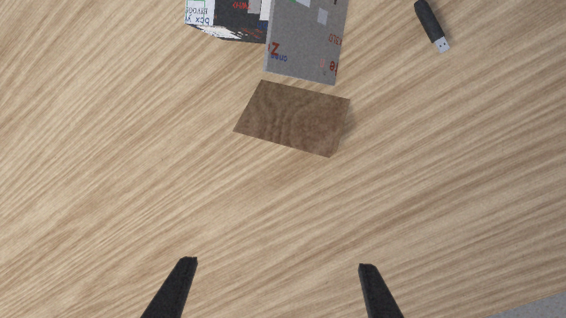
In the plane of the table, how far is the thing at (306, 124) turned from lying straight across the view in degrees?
13

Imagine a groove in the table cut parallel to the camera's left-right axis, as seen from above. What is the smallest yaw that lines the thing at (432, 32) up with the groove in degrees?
61

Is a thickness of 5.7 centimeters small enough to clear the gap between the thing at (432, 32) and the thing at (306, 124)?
Yes

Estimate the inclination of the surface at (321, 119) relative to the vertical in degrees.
49

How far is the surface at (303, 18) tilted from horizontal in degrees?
66

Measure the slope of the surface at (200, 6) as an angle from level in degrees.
0

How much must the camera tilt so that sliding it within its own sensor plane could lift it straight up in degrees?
70

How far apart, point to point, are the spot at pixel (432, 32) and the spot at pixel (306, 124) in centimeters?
13.7

